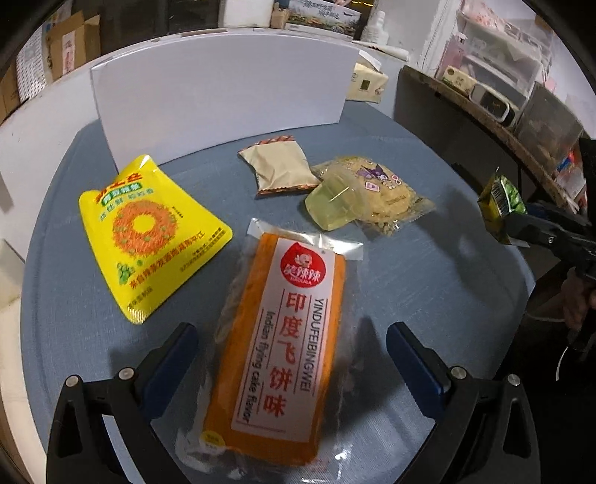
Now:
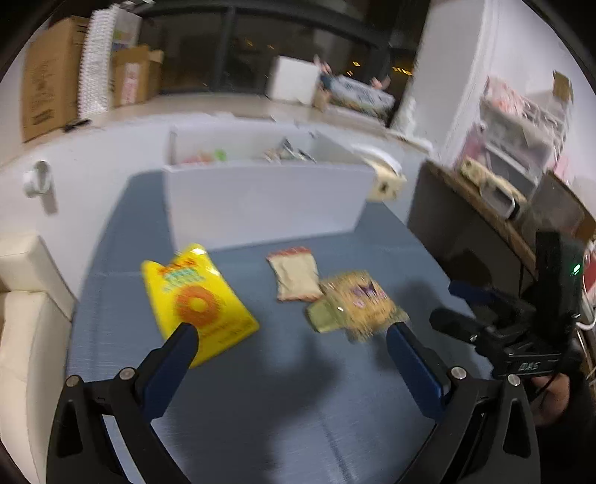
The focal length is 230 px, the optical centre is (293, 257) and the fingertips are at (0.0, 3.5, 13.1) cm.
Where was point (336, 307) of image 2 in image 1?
[343, 192]
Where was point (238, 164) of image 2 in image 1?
[182, 40]
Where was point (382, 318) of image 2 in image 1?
[404, 206]
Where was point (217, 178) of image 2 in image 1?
[155, 65]
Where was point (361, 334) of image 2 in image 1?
[382, 226]
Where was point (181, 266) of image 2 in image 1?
[121, 183]
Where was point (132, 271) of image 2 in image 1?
[72, 216]
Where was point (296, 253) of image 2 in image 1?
[275, 142]
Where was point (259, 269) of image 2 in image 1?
[227, 166]
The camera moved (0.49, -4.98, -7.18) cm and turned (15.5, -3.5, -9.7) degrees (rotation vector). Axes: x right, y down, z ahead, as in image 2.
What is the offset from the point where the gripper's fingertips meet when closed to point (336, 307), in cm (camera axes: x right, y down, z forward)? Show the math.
Match in image 1: (343, 192)
Lens distortion: too large to triangulate
Depth by eye ≈ 24.0 cm
Right of the camera ≈ 4.6 cm
Down from the camera ≈ 5.4 cm
Offset = (right, down, depth) − fingertips = (4.6, 5.4, 24.0) − (0.0, 3.5, 13.1) = (4.6, 1.9, 10.9) cm
If I closed now, would that point be between the fingertips? no
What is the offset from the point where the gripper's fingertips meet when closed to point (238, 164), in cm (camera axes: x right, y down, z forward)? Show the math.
Match in image 1: (182, 40)
Lens distortion: too large to triangulate
Depth by eye ≈ 21.8 cm
Right of the camera ≈ -5.7 cm
Down from the camera ≈ -9.6 cm
Offset = (right, down, depth) − fingertips = (-5.7, -9.6, 21.8) − (0.0, 3.5, 13.1) = (-5.7, -13.1, 8.7) cm
If I closed now, would that point be between the fingertips? no
